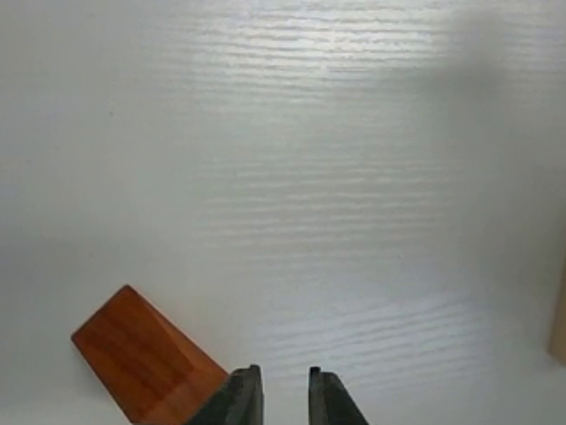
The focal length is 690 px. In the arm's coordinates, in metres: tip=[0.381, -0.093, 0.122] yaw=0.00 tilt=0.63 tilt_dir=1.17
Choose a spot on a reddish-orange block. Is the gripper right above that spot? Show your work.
Reddish-orange block: pixel (159, 376)
Where the gripper would land: (208, 259)
Error right in the image ≈ -0.021 m
Error up in the image ≈ -0.034 m
Image right, in the arm's axes = (cos(yaw), sin(yaw)) = (cos(0.00), sin(0.00)) = (1.000, 0.000)
Image up, in the arm's axes = (-sin(yaw), cos(yaw)) = (0.000, 1.000)
Move = error right × image right + error up × image up = -0.021 × (1.000, 0.000) + (-0.034) × (0.000, 1.000) = (-0.021, -0.034) m
New position = tip + move = (0.381, -0.093) + (-0.021, -0.034) = (0.360, -0.127) m
Length of the move = √((-0.021)² + (-0.034)²) = 0.040 m
Lined up (within 0.02 m)? 0.040 ≥ 0.02, so no
